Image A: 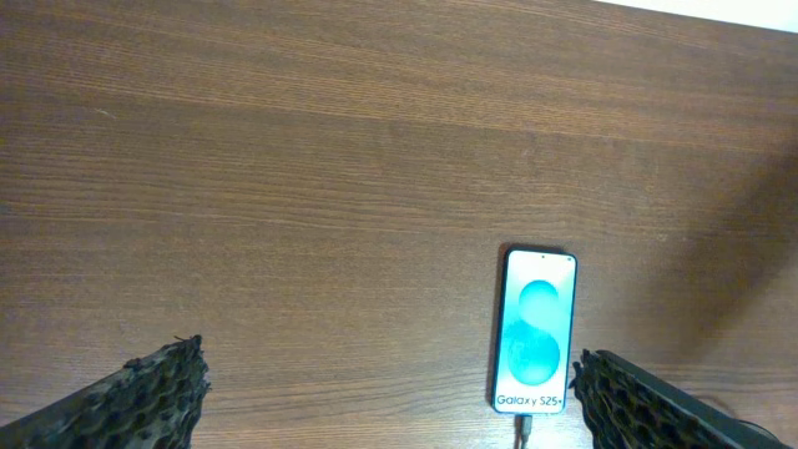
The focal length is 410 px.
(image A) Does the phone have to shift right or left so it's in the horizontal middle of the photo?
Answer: Left
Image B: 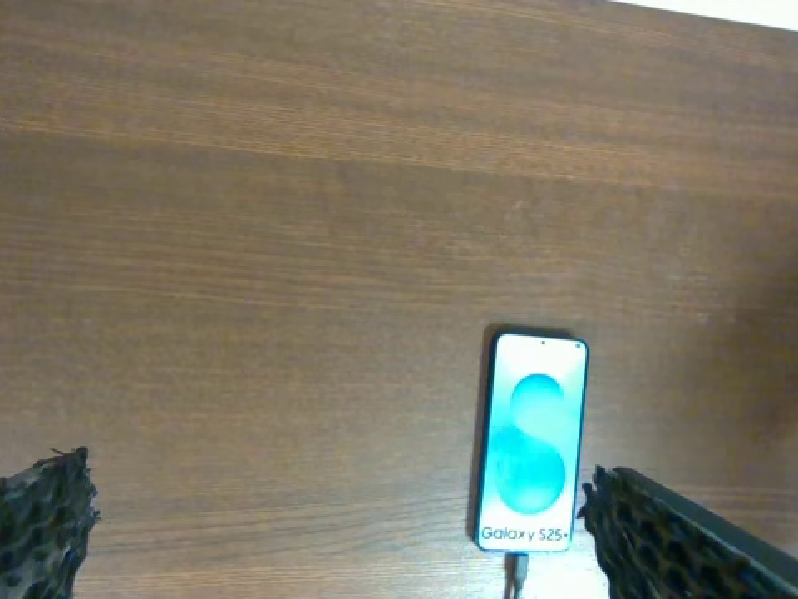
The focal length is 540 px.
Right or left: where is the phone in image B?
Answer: Right
